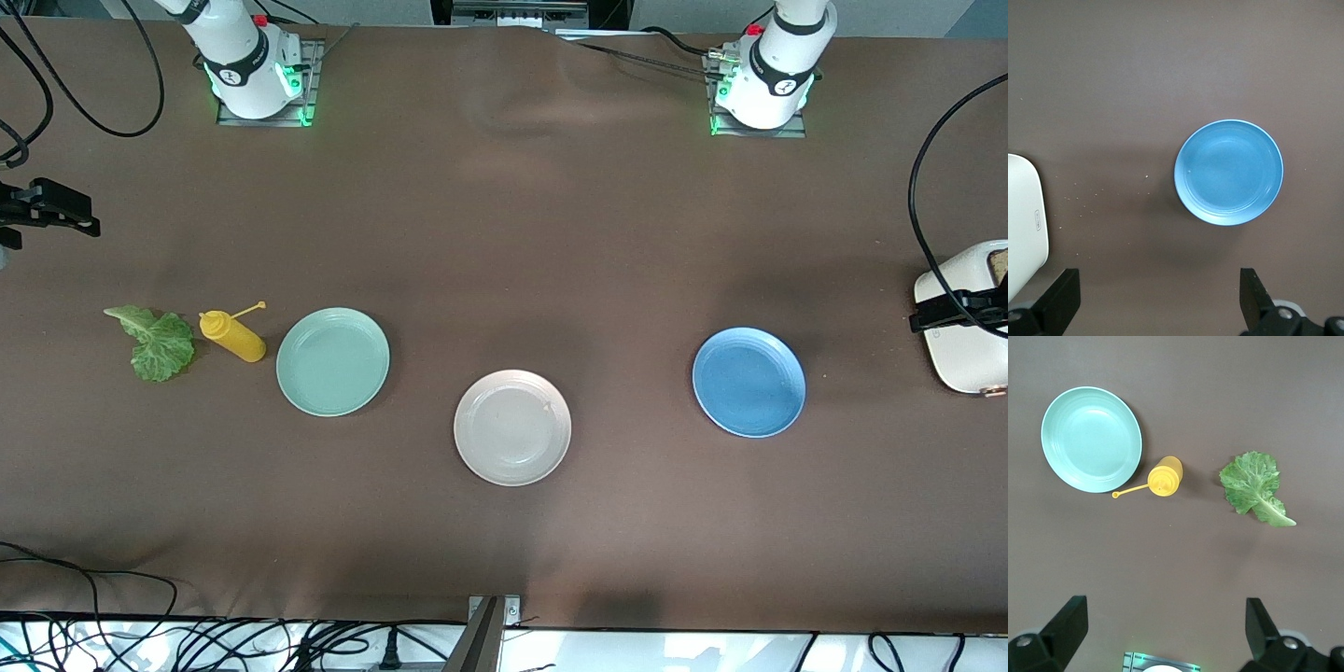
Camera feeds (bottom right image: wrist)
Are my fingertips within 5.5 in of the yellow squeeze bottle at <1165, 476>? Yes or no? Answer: No.
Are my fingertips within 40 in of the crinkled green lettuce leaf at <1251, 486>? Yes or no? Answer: Yes.
